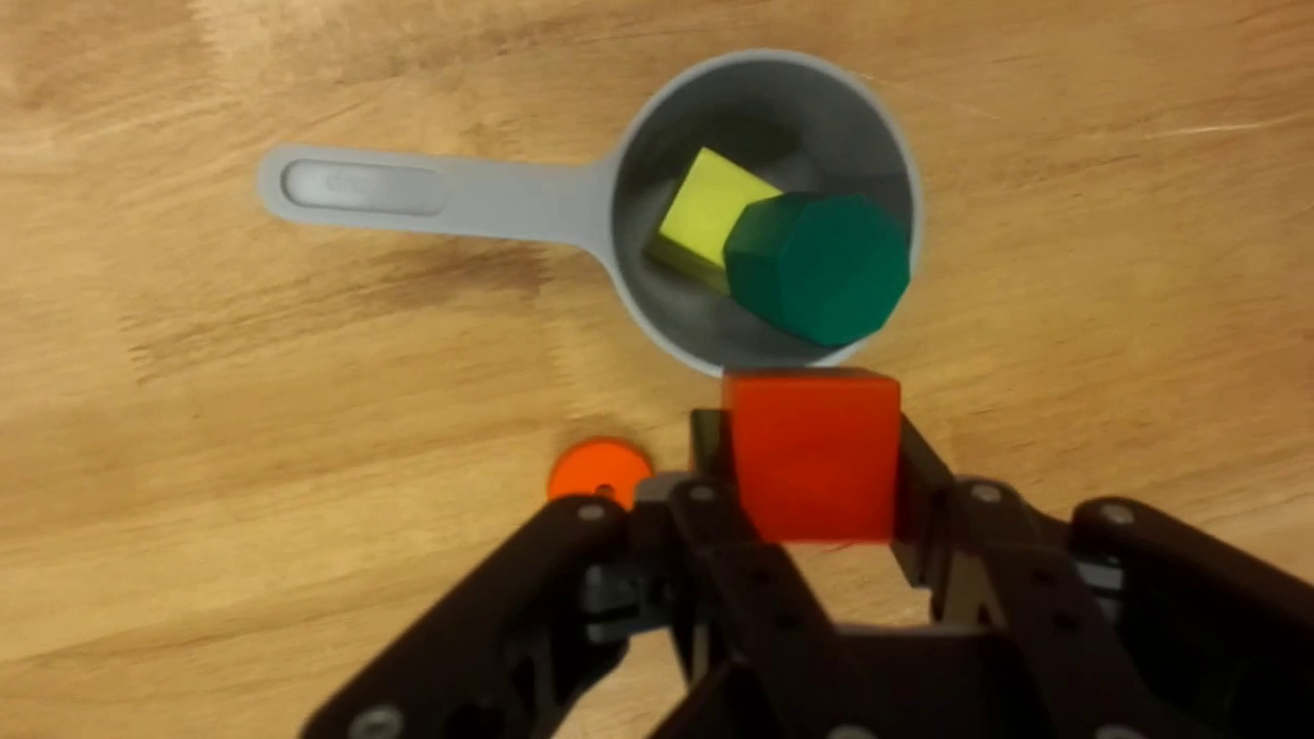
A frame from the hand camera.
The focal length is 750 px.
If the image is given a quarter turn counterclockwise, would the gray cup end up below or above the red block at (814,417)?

below

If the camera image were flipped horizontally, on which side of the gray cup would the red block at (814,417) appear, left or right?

left

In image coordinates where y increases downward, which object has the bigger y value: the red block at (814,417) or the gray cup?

the red block

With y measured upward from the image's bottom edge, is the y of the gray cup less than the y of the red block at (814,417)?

no

